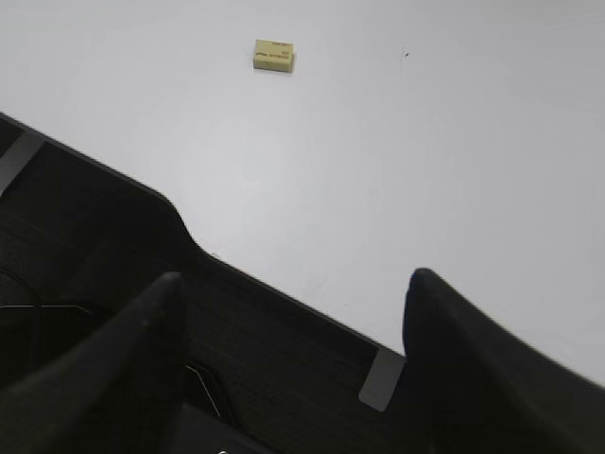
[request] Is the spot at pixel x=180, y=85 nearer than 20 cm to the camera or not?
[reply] No.
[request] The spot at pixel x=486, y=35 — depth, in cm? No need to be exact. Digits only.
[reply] 41
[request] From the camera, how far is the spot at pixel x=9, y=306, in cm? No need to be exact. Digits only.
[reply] 84
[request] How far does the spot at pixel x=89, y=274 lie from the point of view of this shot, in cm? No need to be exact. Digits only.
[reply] 102
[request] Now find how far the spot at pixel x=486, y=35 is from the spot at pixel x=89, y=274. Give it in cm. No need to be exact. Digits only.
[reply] 93
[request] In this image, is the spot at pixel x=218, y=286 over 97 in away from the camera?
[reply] No.
